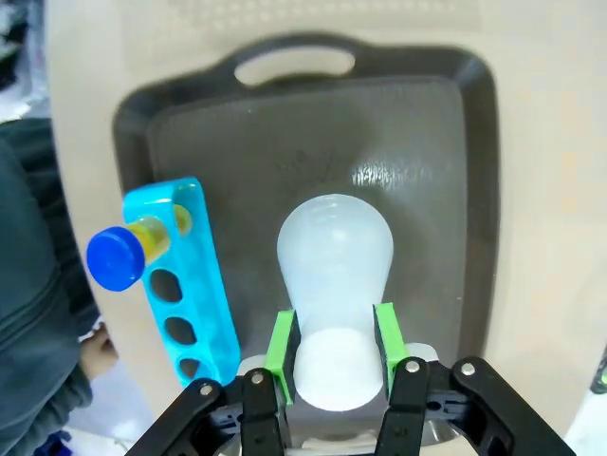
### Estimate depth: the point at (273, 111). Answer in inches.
9.6 inches

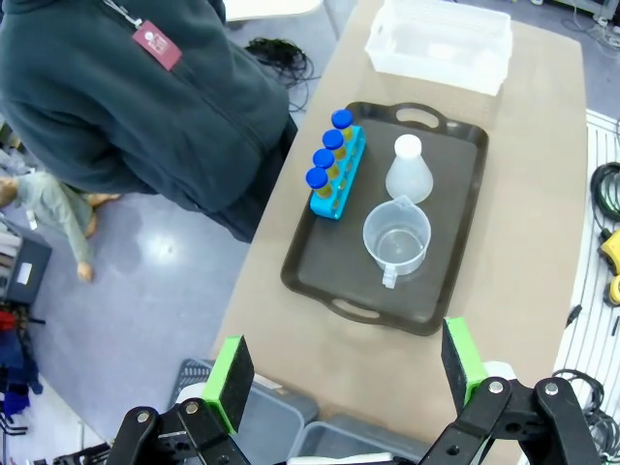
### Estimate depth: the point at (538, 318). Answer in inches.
19.6 inches

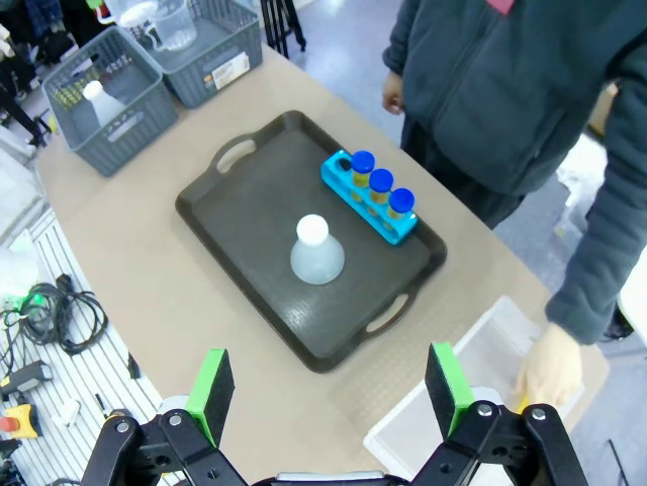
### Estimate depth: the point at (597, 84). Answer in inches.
13.7 inches

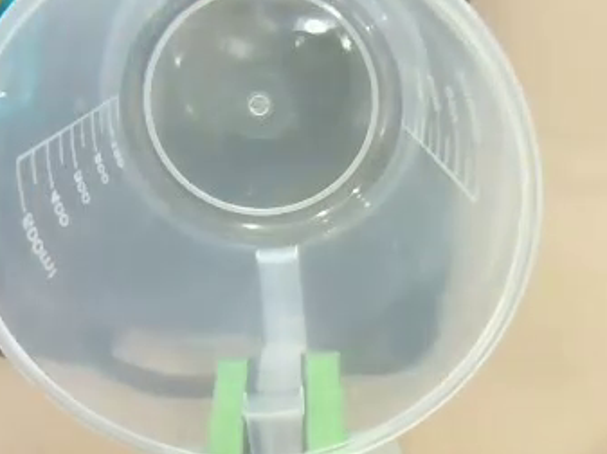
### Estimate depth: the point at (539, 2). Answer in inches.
13.0 inches

